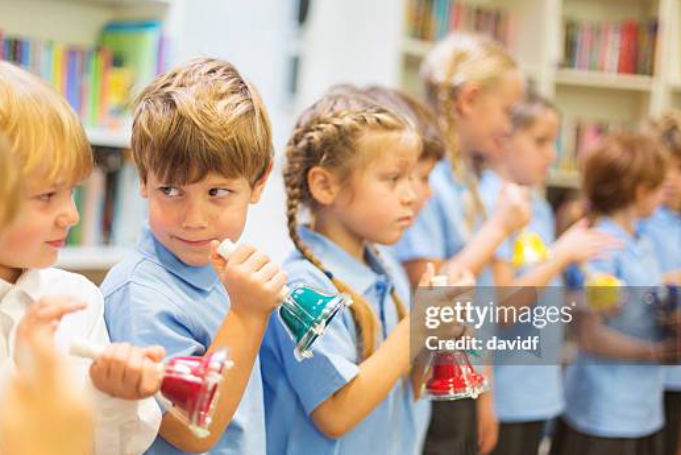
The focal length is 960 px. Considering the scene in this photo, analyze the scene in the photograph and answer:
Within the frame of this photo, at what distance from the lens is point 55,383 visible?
0.75 metres

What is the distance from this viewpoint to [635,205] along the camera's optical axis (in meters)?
2.81

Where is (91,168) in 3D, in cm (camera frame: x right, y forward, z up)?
(-31, 119, 7)

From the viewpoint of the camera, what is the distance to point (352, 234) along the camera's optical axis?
166 cm

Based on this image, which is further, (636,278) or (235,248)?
(636,278)

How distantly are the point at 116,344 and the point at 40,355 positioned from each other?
0.23 metres

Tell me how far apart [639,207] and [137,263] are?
1915 millimetres

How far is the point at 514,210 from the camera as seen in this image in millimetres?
2103

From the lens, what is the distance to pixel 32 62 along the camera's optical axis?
9.38 feet

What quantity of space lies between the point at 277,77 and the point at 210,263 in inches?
104

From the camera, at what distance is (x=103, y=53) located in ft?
9.91

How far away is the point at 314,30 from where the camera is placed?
13.0ft

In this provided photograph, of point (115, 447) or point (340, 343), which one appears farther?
point (340, 343)

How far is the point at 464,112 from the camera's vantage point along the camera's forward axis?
98.0 inches

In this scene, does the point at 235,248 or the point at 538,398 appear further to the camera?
the point at 538,398

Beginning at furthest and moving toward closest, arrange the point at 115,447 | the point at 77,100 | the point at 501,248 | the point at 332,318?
1. the point at 77,100
2. the point at 501,248
3. the point at 332,318
4. the point at 115,447

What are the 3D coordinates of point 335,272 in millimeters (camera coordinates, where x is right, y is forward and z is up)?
(-9, 1592, -75)

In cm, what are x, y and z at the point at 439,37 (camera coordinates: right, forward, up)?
(44, 426, 84)

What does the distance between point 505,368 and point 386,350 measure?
1.13 metres

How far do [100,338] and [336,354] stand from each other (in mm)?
408

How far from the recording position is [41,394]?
2.44 feet

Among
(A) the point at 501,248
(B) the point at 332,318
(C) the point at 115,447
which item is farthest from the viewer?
(A) the point at 501,248

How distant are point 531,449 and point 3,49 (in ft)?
6.20
